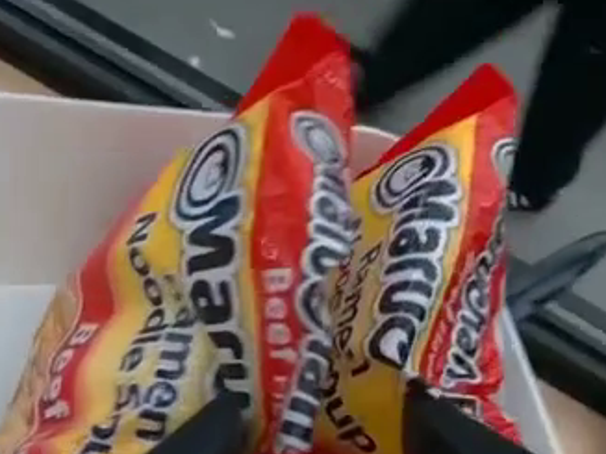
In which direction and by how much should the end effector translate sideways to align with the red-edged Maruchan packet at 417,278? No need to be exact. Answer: right 16 mm
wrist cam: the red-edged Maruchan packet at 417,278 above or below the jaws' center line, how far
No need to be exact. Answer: up 23 mm
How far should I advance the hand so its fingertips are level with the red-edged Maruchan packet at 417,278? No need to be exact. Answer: 6 mm
